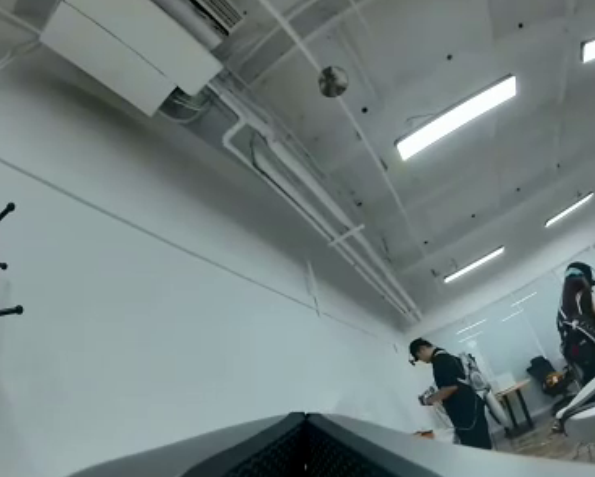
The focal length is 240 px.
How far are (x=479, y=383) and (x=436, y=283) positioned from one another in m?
3.042

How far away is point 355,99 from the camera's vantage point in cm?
222.1

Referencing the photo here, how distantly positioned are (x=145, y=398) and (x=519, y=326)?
4975mm

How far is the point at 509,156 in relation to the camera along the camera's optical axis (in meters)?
2.869

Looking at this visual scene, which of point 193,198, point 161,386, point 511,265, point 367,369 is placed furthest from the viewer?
point 511,265

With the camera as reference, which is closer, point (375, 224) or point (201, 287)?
point (201, 287)

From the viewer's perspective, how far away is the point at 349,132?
243.1 cm

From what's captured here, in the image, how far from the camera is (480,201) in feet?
11.234

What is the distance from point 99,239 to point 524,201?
17.153 ft

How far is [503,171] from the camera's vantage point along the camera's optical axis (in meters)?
3.039

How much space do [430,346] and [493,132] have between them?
2.770 meters

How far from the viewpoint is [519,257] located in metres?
3.479

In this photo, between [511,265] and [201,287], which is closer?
[201,287]

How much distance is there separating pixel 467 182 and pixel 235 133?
3130 millimetres

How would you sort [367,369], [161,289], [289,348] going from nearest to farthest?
[161,289] < [289,348] < [367,369]

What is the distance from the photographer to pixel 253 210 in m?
2.163

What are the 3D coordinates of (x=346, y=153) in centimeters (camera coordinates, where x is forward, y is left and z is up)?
(252.6, -48.8, 88.7)

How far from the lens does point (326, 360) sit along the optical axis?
1.619 meters

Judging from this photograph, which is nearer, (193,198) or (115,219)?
(115,219)

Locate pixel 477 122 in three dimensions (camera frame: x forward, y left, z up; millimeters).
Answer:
(2488, -2064, 1480)

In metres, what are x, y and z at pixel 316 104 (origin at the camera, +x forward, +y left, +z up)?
(2.204, -0.167, 1.232)

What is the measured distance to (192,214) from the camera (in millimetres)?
1435

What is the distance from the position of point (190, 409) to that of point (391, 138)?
2.872 m
